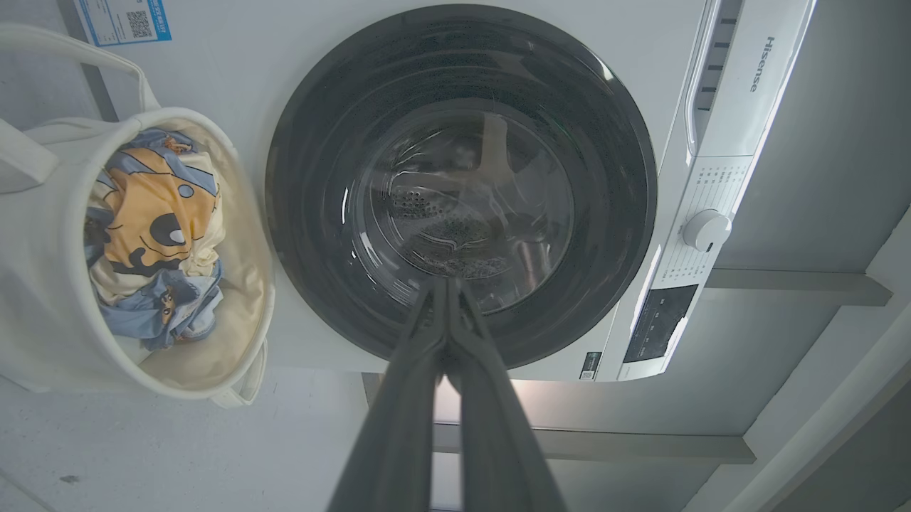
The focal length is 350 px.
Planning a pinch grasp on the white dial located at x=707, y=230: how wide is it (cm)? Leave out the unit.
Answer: 5.5
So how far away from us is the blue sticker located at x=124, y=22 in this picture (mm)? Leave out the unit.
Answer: 374
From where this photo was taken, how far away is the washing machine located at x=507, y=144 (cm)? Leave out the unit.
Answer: 44.7
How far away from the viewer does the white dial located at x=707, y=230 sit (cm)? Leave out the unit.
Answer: 50.1
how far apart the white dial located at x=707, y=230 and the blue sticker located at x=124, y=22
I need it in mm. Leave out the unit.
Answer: 785
